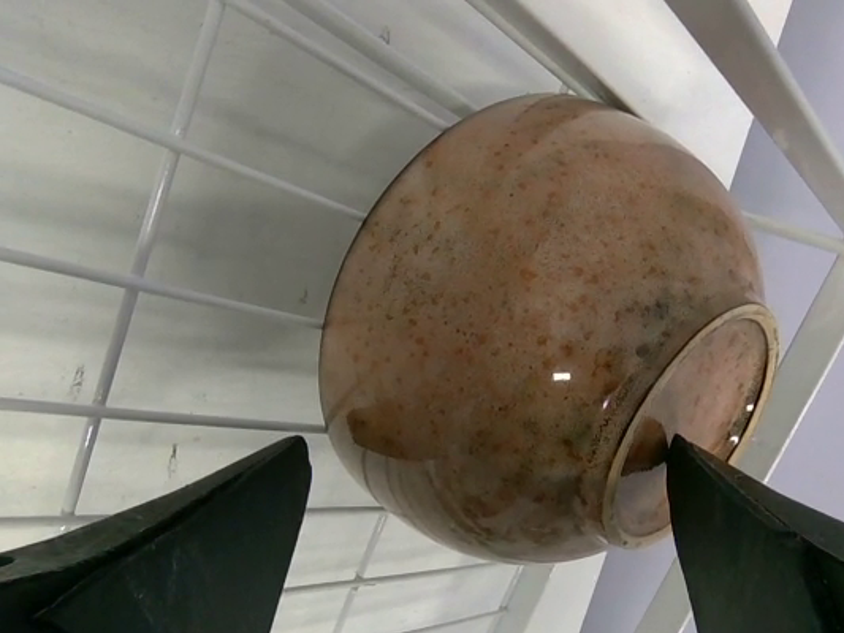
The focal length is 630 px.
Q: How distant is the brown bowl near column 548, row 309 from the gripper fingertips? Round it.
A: Estimated at 0.04m.
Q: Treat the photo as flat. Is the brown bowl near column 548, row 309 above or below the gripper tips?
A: In the photo, the brown bowl near column 548, row 309 is above the gripper tips.
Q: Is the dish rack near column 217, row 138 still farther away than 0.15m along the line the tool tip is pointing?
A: no
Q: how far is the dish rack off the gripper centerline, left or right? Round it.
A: About 0.07m to the left.
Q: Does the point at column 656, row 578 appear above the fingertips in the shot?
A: No.
